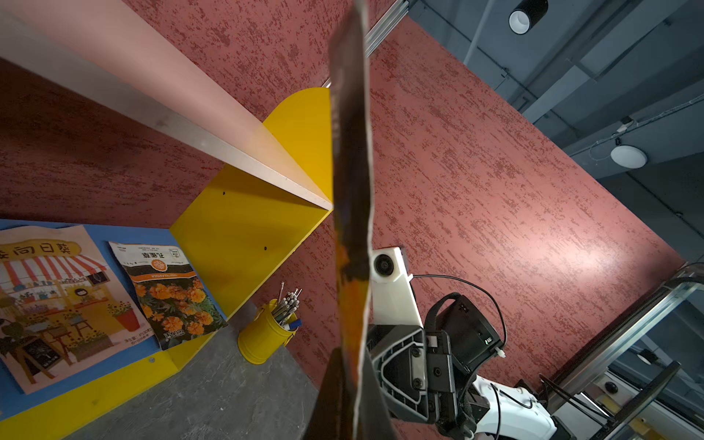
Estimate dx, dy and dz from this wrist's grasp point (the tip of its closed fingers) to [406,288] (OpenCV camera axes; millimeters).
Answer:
(57, 14, 149)

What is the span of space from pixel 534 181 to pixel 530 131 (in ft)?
0.447

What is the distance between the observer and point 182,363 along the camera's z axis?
0.442m

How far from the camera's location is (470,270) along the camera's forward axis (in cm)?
71.5

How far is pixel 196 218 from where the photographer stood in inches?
18.20

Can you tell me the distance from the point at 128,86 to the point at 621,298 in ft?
3.304

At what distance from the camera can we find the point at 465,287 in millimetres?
713

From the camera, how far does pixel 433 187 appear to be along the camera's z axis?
2.432 ft

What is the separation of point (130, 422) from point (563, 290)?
3.138 ft

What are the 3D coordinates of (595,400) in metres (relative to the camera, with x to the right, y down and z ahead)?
(0.617, 0.426, 0.618)

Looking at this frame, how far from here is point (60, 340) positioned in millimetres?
238

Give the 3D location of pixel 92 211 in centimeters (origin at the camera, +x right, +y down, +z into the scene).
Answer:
(-53.5, -1.3, 51.4)

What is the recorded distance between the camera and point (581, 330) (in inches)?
26.08

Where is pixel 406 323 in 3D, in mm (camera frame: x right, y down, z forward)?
(55, 94, 236)

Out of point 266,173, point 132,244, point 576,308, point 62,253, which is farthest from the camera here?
point 576,308

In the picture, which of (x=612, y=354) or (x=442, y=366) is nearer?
(x=442, y=366)

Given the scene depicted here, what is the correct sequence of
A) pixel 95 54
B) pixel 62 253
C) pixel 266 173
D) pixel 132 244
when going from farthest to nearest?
1. pixel 132 244
2. pixel 62 253
3. pixel 266 173
4. pixel 95 54

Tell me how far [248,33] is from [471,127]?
2.023ft

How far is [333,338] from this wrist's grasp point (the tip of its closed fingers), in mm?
741

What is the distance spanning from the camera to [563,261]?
676 mm

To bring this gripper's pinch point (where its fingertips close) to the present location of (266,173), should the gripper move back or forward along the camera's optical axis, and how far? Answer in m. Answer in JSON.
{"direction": "forward", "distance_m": 0.112}

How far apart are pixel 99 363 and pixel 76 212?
400mm

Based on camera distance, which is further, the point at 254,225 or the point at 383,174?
the point at 383,174

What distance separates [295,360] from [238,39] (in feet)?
2.451

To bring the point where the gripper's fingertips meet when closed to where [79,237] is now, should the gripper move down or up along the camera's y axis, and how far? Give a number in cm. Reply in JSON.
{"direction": "up", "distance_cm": 2.8}

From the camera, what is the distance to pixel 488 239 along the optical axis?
0.710m

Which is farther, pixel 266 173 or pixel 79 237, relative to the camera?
pixel 79 237
